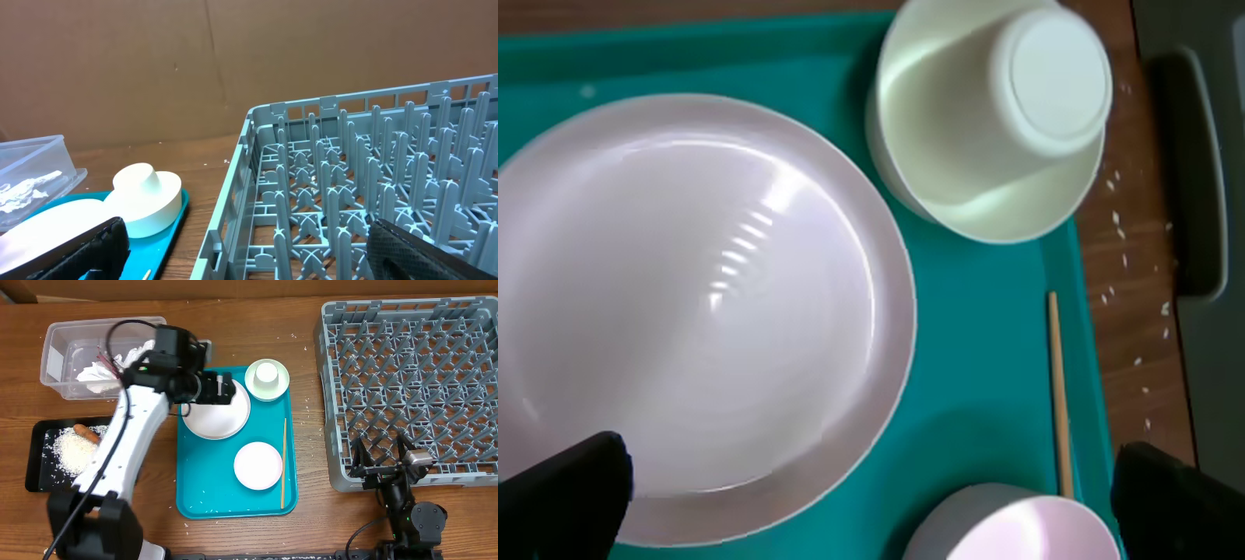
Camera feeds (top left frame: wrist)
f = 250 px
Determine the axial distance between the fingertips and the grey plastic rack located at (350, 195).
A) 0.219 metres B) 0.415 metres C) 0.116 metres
A) 0.219 metres
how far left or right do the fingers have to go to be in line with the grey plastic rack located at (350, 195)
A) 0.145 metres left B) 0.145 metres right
B) 0.145 metres right
